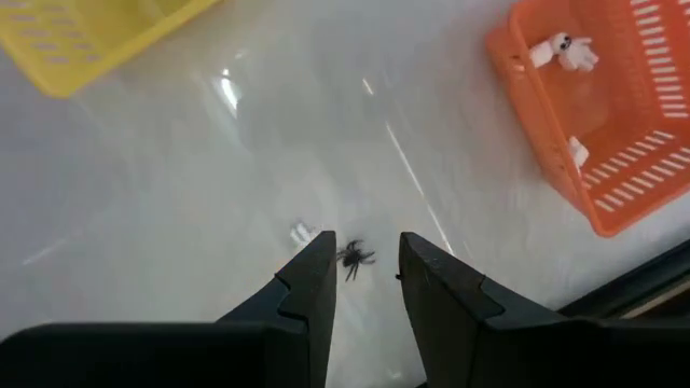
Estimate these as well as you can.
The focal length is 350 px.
Prompt: How far is the black spider at <353, 259> from where the fingertips are? A rough figure will do.
Response: around 16 centimeters

Prompt: Along the direction of approach, how far does the orange basket at <589, 102> lie ahead of the tips? A rough figure will do.
Response: around 15 centimeters

Prompt: The orange basket at <589, 102>, relative to the gripper: left side or right side?
Response: right

